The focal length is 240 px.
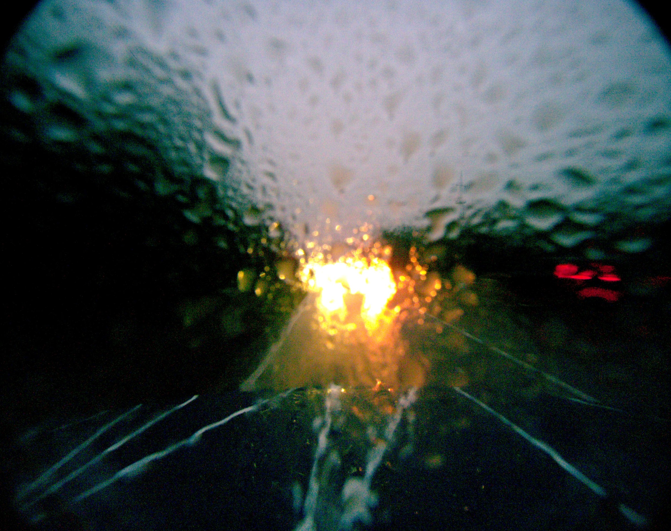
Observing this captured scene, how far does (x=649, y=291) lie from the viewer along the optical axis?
17.7 ft

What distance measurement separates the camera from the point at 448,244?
121ft

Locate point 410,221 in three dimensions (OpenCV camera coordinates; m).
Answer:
(20.41, -12.94, 65.07)

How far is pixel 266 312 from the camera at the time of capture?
8.79m

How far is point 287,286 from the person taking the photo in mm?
18900

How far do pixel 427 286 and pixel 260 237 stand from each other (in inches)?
681

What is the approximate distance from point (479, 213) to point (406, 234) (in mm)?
34192

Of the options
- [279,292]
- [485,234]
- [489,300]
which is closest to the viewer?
[489,300]

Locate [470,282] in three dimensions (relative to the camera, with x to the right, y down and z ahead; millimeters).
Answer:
(9610, 1013, 16981)

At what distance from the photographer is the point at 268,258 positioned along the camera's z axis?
26.0 metres

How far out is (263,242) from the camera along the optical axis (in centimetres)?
2531

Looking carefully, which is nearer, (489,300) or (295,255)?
(489,300)

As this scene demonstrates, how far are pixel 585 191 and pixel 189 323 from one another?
42.5 metres

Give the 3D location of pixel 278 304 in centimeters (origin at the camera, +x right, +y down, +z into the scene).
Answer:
(-264, 165, 1074)

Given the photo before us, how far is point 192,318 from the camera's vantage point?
29.7 ft

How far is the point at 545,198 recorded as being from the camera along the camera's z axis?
22.6 m

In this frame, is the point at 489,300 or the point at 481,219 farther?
the point at 481,219

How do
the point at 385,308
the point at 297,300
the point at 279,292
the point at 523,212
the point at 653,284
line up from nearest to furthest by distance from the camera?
1. the point at 385,308
2. the point at 653,284
3. the point at 297,300
4. the point at 279,292
5. the point at 523,212

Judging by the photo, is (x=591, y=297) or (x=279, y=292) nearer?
(x=591, y=297)

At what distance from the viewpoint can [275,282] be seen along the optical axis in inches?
994

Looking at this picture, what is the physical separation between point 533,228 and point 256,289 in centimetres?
2742

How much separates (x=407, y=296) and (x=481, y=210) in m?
28.0

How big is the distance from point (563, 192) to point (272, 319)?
29628 mm
